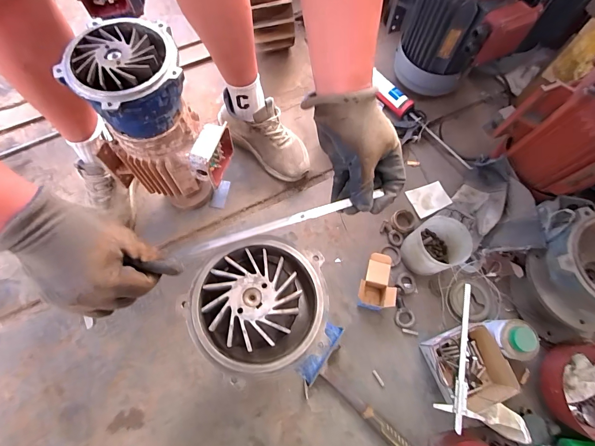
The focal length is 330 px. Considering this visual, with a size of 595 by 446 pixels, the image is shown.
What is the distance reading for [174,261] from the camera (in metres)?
0.369

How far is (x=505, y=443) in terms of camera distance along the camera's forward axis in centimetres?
71.6

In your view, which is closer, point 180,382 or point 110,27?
point 110,27

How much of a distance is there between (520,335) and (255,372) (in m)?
0.623

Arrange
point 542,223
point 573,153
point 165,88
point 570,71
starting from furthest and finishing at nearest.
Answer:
point 570,71, point 542,223, point 573,153, point 165,88

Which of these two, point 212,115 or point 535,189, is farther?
point 212,115

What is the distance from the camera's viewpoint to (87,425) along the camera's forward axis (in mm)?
723

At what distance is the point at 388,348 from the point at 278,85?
813 mm

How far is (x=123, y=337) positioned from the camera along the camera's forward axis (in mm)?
771

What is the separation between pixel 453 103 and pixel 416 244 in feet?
1.714

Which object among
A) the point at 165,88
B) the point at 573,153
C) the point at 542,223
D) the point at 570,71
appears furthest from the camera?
the point at 570,71

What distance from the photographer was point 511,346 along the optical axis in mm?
701

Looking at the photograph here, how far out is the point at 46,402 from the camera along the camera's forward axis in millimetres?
729

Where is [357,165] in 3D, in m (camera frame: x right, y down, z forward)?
(0.070, -0.067, 0.387)

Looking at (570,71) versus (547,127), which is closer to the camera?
(547,127)

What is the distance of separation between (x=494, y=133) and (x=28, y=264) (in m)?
0.952

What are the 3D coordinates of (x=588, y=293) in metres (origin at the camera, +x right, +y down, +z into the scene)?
(0.579, 0.140, 0.664)

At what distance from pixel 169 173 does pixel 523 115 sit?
2.586 ft

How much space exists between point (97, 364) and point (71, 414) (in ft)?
0.357

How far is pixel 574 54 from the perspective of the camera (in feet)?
2.779

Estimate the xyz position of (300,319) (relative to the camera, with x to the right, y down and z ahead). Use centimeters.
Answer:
(0.4, 12.6, 43.6)

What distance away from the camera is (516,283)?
2.681 ft

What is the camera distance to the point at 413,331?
79.7cm
